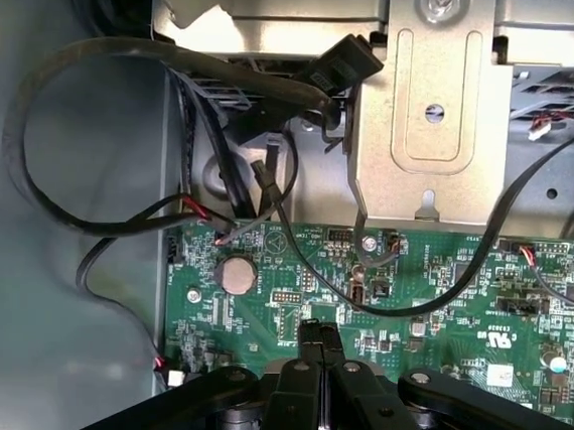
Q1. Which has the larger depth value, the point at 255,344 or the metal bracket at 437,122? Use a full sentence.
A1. Out of the point at 255,344 and the metal bracket at 437,122, the one further from the camera is the point at 255,344.

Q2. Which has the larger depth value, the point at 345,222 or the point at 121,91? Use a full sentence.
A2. Out of the point at 345,222 and the point at 121,91, the one further from the camera is the point at 345,222.

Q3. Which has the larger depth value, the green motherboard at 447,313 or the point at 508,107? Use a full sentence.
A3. Out of the green motherboard at 447,313 and the point at 508,107, the one further from the camera is the green motherboard at 447,313.

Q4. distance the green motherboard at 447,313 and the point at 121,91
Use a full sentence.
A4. A straight line from the green motherboard at 447,313 to the point at 121,91 would be 19.3 cm long.

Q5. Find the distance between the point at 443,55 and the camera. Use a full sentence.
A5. The point at 443,55 has a depth from the camera of 12.9 cm.

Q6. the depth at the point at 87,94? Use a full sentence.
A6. In camera coordinates, the point at 87,94 has a depth of 14.0 cm.

